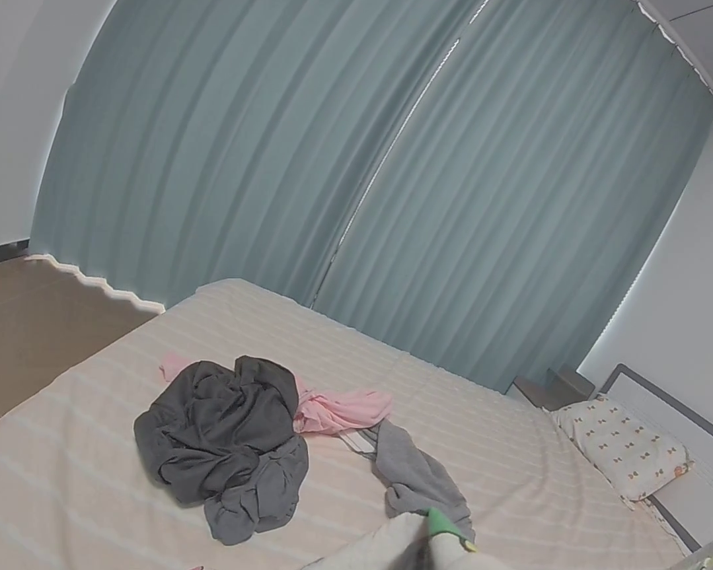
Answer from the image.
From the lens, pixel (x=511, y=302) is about 175 cm away.
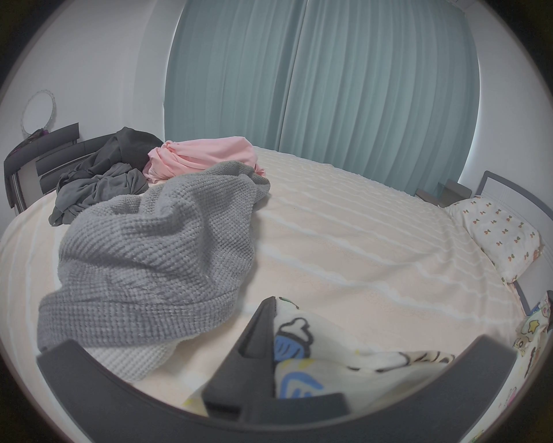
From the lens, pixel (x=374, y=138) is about 93 cm away.
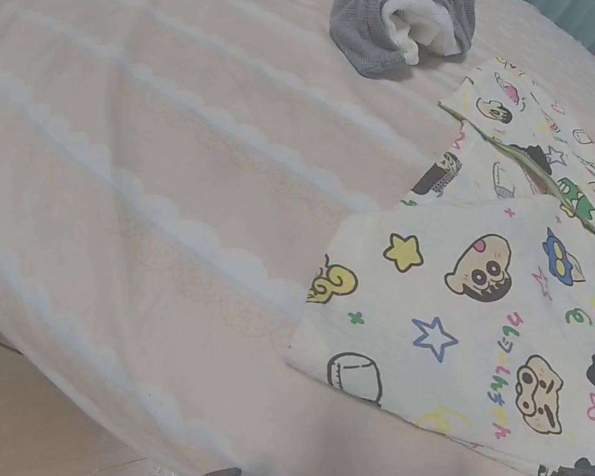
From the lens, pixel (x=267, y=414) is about 13 cm away.
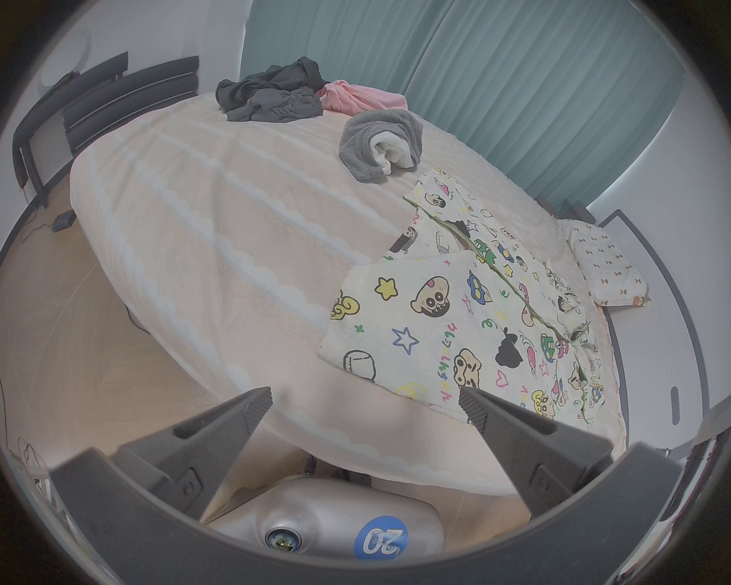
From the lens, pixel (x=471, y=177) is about 53 cm away.
